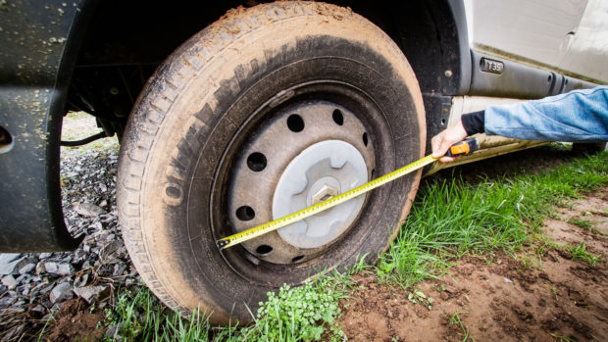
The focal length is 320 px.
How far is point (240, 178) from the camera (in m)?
0.588
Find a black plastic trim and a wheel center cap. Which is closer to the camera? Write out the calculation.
Black plastic trim: at (519, 80), depth ≈ 87.4 cm
Wheel center cap: at (319, 187), depth ≈ 63.8 cm
Comparison: 63.8 < 87.4
Closer to the camera: wheel center cap
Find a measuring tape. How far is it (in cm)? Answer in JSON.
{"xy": [343, 197], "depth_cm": 66.2}
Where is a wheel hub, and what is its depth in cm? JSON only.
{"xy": [299, 178], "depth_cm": 60.9}
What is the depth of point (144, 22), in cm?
59.4
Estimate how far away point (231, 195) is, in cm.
59.0
